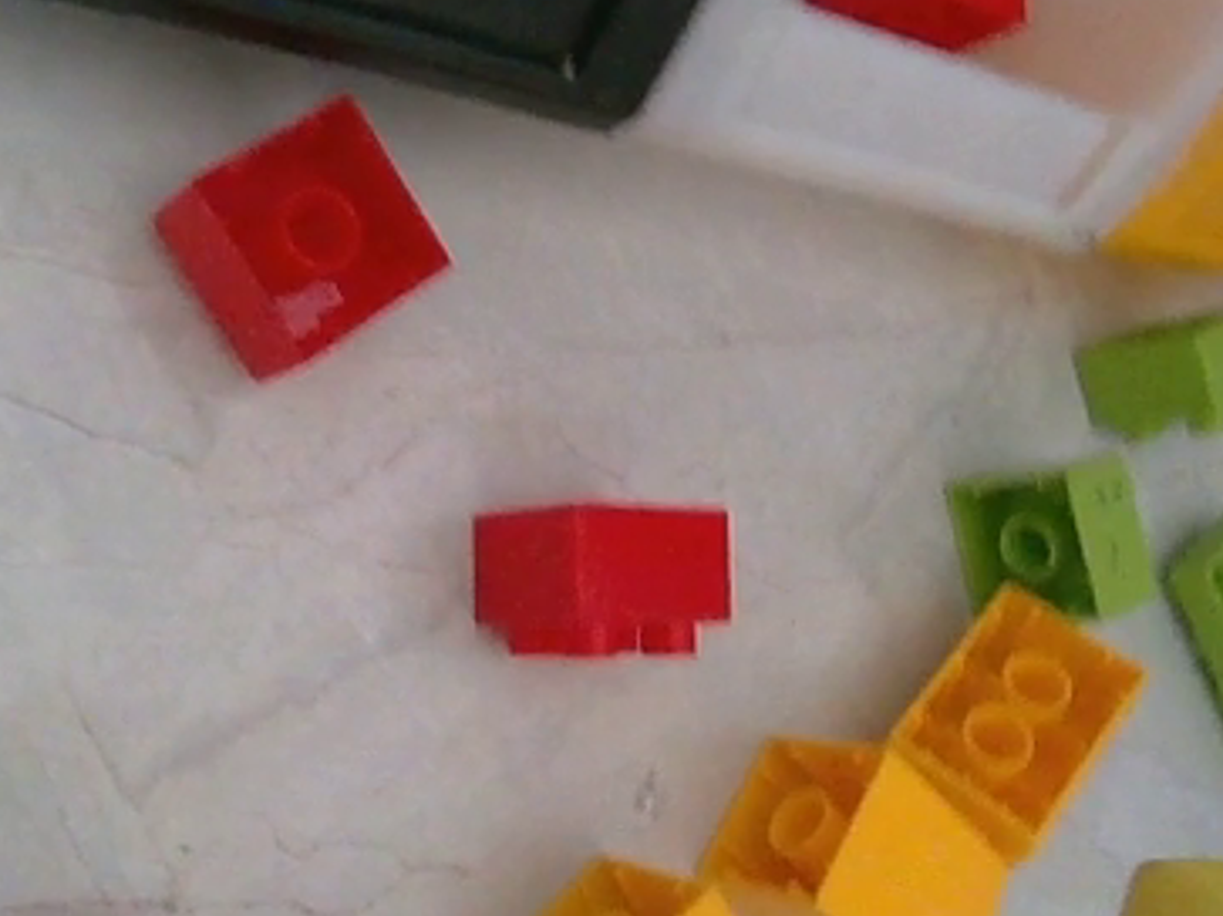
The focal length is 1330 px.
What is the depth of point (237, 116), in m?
0.220
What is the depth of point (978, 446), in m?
0.299
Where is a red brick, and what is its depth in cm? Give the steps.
Pixel: (601, 577)
Edge pixels: (473, 580), (729, 580)
Apparent size = 729 - 473 = 256 px
Real size ≈ 4.3 cm
Distance = focal length × real size / apparent size = 1330 × 4.3 / 256 = 22.3 cm
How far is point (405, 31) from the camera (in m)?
0.199
